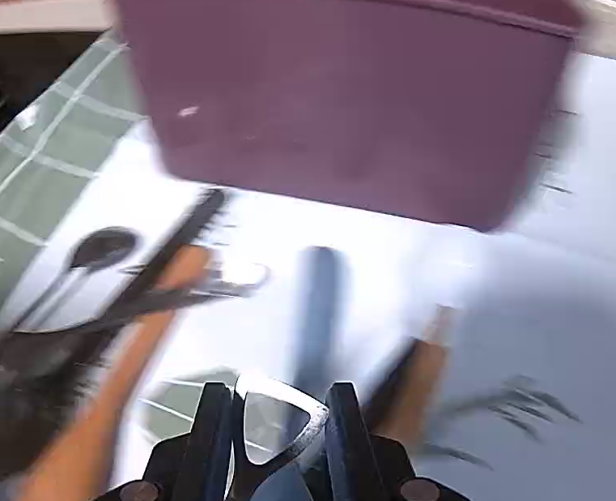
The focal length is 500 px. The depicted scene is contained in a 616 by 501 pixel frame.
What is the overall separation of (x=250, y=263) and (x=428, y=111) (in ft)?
0.324

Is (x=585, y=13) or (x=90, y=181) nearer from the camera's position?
(x=585, y=13)

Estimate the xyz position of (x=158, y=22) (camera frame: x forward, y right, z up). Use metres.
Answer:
(0.175, -0.057, 0.090)

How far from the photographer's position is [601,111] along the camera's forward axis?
27.0cm

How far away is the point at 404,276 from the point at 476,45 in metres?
0.101

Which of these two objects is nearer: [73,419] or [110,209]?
[73,419]

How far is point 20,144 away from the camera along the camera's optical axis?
0.843ft

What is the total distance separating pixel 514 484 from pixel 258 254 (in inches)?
5.64

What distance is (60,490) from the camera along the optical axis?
0.481 ft

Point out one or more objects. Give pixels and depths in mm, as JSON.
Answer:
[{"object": "metal opener", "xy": [310, 421], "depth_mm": 173}, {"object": "purple utensil holder", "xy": [346, 100], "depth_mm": 185}]

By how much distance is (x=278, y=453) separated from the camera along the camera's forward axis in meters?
0.167

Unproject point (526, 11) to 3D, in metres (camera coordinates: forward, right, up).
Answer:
(0.196, 0.102, 0.111)

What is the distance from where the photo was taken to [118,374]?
183 mm

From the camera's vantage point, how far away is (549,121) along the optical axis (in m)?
0.172

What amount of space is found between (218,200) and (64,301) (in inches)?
3.47

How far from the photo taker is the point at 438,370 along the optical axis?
0.607 ft

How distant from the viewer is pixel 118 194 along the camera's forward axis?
0.797ft

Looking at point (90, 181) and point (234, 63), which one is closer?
point (234, 63)
